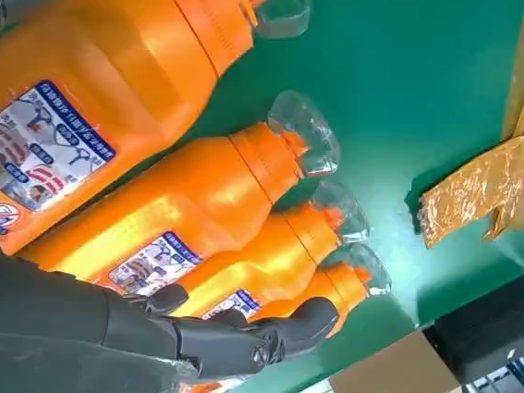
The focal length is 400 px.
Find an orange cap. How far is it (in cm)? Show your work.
Position in the image: (270, 153)
Opposite edges: (256, 124), (295, 183)
Size in pixels = √((295 − 256)² + (183 − 124)²) = 71 px
Physical size ≈ 4.7 cm
Depth = focal length × physical size / size in pixels = 400 × 4.7 / 71 = 26.5 cm
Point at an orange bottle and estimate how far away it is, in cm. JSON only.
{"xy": [91, 85], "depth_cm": 17.0}
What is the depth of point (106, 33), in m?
0.163
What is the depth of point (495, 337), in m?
0.723
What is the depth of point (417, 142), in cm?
36.0
